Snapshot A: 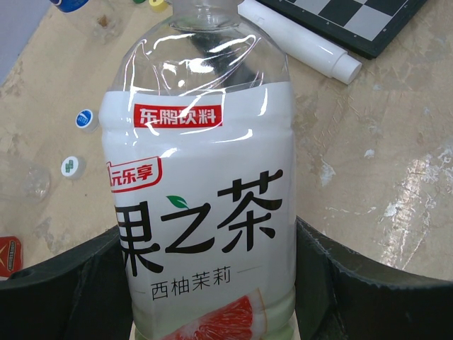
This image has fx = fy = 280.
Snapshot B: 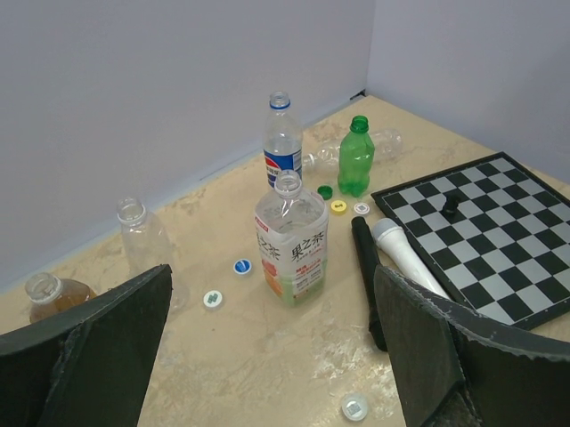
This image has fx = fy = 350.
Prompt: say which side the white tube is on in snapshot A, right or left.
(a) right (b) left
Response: (a)

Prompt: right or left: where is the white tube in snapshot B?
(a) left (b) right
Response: (b)

